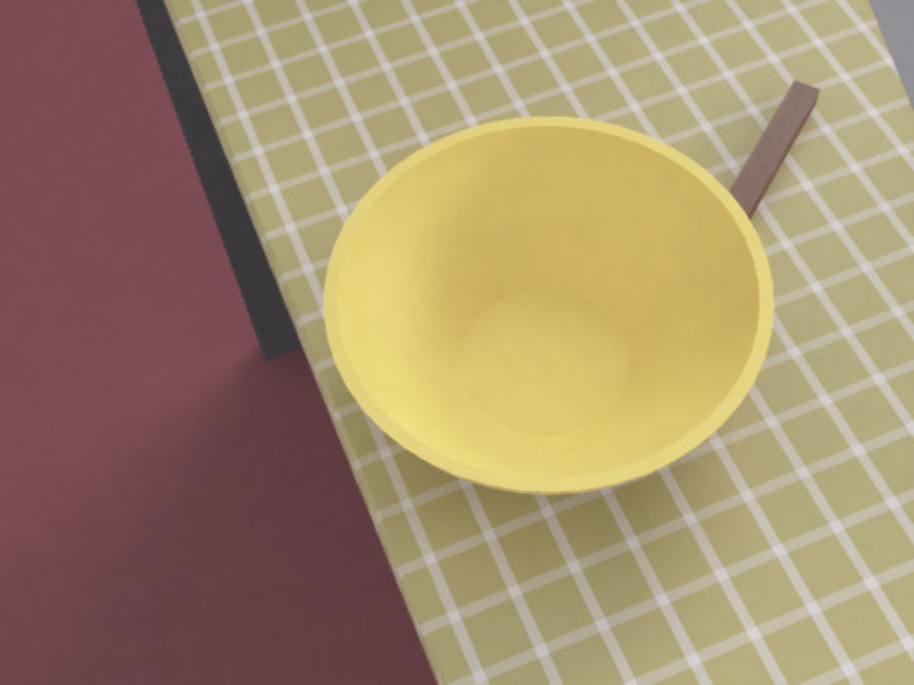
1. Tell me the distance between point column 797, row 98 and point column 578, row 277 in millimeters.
approximately 121 mm
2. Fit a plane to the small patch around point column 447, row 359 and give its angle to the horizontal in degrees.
approximately 41 deg
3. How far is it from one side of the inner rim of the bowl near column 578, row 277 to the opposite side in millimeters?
approximately 136 mm
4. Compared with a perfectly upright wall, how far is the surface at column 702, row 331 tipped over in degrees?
approximately 41 deg
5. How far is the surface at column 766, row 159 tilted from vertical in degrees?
approximately 90 deg
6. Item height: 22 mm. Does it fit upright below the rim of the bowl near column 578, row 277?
yes
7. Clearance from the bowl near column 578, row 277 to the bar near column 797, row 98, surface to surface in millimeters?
approximately 36 mm
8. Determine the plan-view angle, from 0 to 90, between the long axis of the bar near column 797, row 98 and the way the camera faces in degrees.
approximately 35 deg
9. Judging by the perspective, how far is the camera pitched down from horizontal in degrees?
approximately 59 deg
